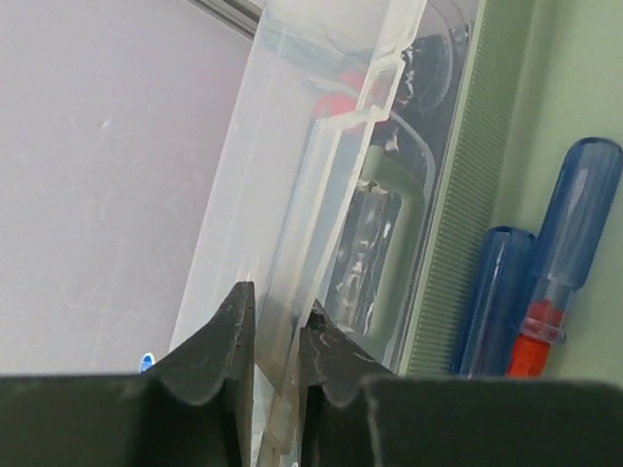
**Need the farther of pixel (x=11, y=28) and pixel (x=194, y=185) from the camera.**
Pixel (x=194, y=185)

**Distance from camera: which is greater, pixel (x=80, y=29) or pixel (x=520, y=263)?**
Pixel (x=80, y=29)

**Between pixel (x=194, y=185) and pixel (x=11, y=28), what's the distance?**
250 millimetres

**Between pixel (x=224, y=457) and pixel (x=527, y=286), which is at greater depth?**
Pixel (x=527, y=286)

